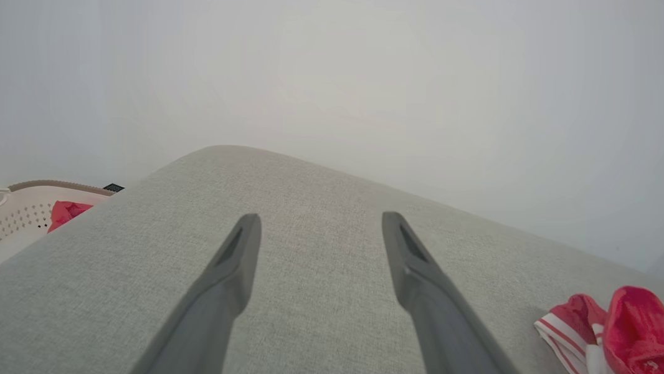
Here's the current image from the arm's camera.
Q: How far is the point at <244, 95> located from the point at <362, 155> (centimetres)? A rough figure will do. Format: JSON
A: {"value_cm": 30}
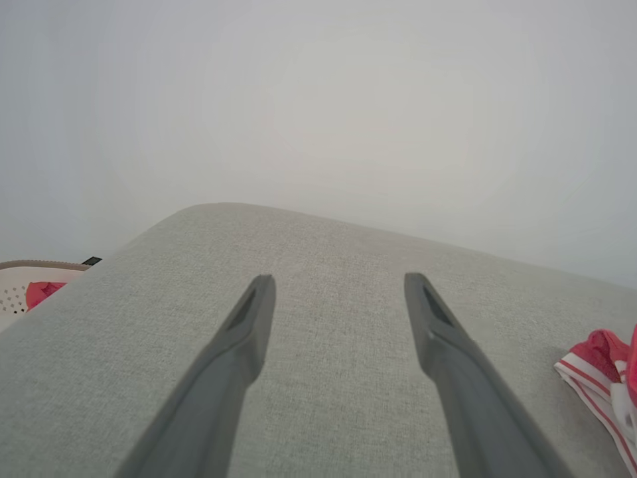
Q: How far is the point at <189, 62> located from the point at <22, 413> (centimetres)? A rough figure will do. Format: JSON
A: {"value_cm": 59}
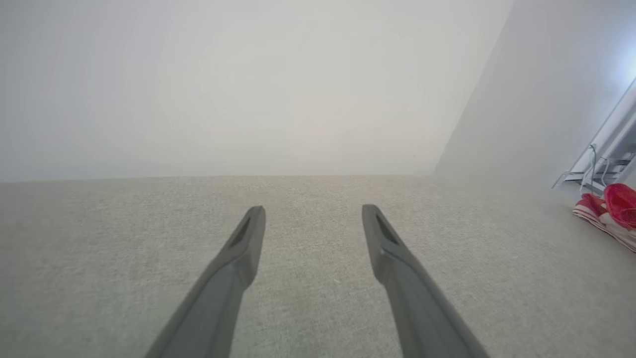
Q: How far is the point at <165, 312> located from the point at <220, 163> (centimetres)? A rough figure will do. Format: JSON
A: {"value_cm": 36}
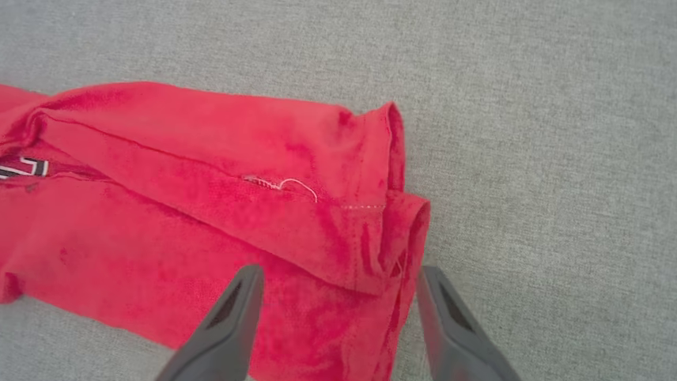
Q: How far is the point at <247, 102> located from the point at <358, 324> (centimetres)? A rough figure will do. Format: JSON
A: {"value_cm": 13}
